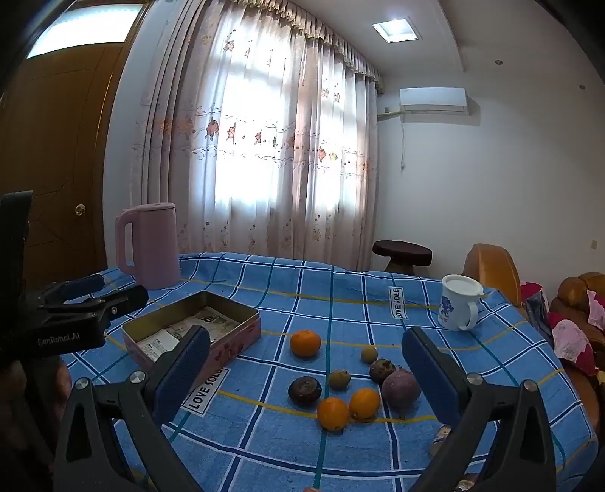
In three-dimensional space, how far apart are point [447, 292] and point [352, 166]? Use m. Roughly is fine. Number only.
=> 2.1
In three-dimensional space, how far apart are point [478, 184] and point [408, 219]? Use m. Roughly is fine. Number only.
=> 0.9
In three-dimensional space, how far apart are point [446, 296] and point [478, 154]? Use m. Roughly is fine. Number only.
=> 2.3
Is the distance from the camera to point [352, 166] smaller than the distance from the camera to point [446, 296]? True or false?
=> false
